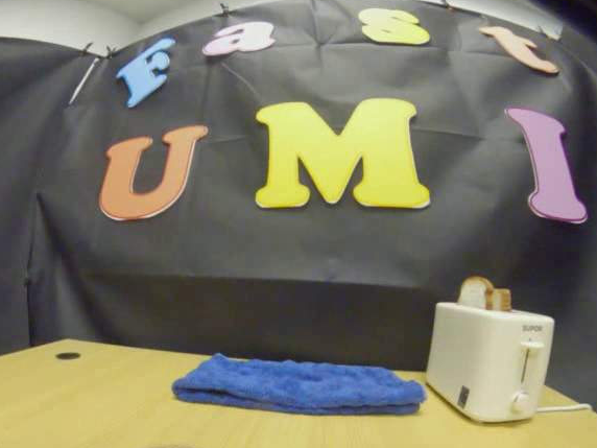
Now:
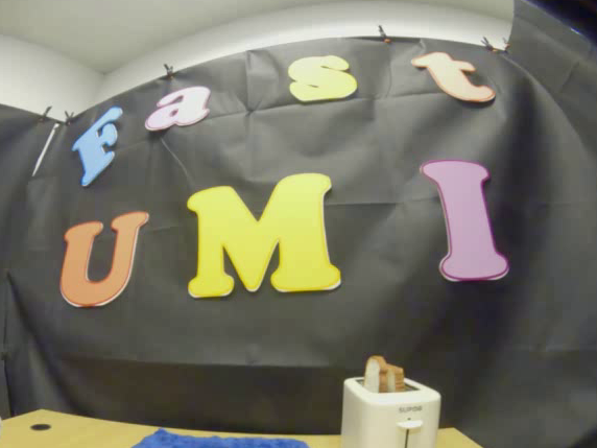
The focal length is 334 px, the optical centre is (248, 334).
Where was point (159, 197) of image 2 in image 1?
[220, 113]
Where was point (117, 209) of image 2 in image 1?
[169, 125]
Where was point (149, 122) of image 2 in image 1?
[207, 49]
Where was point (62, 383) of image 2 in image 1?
[93, 309]
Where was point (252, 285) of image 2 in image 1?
[331, 197]
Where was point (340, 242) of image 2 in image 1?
[427, 165]
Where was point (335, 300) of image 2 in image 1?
[422, 220]
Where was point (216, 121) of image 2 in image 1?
[284, 49]
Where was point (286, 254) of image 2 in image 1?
[370, 169]
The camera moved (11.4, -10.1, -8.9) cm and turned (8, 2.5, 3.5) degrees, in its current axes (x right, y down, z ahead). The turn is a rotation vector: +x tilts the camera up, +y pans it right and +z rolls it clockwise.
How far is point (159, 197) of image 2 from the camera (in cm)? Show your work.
Same point in image 1: (220, 113)
Lens distortion: too large to triangulate
Depth ≈ 82.8 cm
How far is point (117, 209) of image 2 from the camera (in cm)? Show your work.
Same point in image 1: (169, 125)
Lens distortion: too large to triangulate
Depth ≈ 87.4 cm
